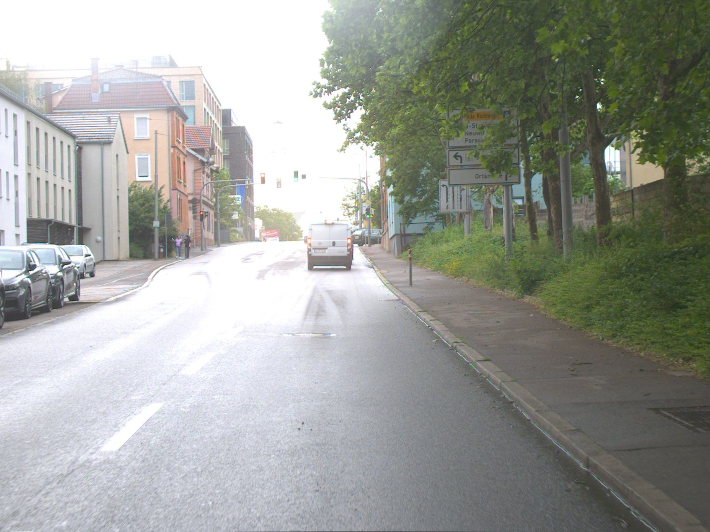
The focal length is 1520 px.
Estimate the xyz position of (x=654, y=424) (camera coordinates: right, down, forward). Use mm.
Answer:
(2251, 1187, 11427)

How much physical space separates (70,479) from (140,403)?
13.7 ft

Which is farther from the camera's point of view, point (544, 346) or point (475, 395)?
point (544, 346)

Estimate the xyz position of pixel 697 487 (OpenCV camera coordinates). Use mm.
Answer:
(1952, 1252, 8672)

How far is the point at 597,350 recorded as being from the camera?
18.4m

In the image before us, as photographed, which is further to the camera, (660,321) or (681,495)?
(660,321)

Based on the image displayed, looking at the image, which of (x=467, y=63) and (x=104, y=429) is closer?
(x=104, y=429)

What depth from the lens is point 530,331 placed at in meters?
22.5

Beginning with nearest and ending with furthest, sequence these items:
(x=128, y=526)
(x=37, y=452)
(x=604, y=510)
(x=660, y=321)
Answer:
(x=128, y=526) → (x=604, y=510) → (x=37, y=452) → (x=660, y=321)

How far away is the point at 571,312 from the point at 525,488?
15.8 m

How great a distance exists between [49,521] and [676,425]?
5.11 m

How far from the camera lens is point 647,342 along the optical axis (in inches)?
732

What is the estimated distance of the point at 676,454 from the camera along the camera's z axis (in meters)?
9.95

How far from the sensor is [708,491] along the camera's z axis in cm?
860

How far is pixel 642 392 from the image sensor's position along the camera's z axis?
13736mm

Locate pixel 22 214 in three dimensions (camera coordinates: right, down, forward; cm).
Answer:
(-1447, -223, 6623)

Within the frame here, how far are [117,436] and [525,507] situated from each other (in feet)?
13.1

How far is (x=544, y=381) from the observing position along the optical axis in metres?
15.2

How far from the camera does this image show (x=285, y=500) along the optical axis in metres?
8.89

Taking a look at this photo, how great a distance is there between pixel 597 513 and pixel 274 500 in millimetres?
1880

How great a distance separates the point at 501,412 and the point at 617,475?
13.2 feet

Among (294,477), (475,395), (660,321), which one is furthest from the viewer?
(660,321)

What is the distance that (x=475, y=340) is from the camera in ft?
69.7
